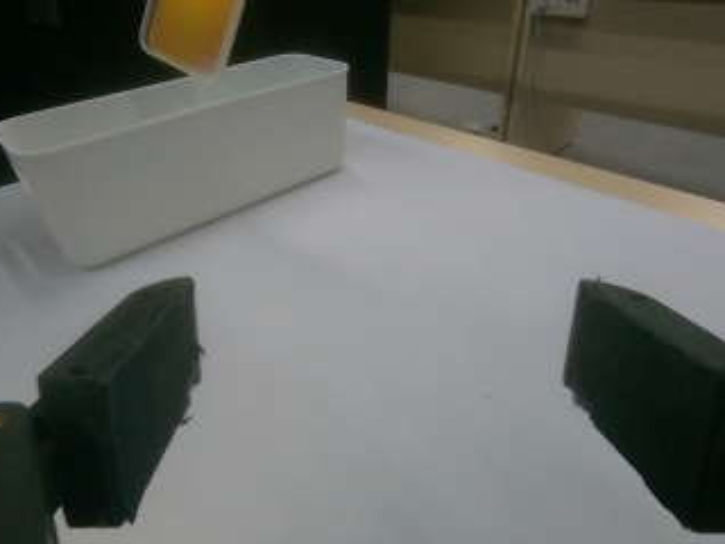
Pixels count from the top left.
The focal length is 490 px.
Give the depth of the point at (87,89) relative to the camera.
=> ~74.5 centimeters
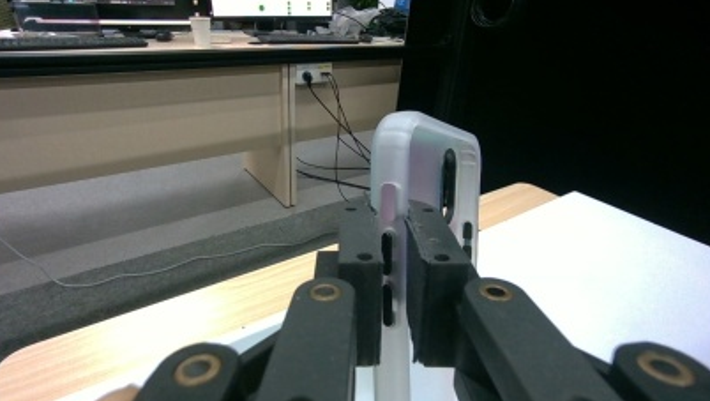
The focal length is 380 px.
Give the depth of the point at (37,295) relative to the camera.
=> ~125.9 centimeters
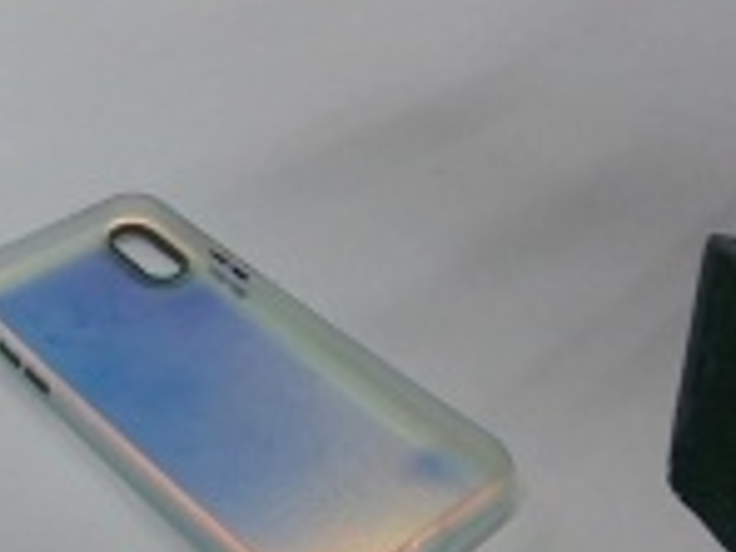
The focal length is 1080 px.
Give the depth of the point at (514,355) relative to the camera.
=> ~31.9 centimeters
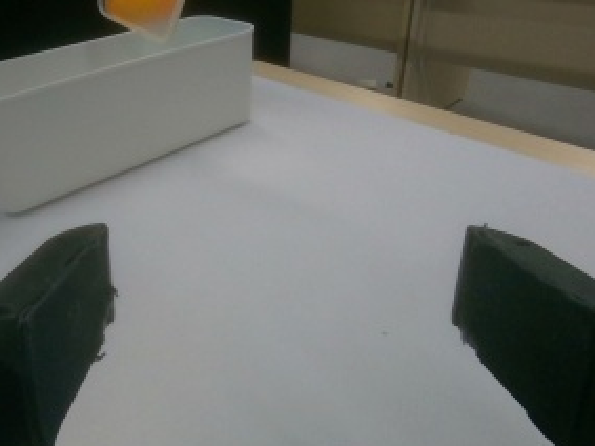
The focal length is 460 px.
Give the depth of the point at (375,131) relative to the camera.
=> ~46.2 centimeters
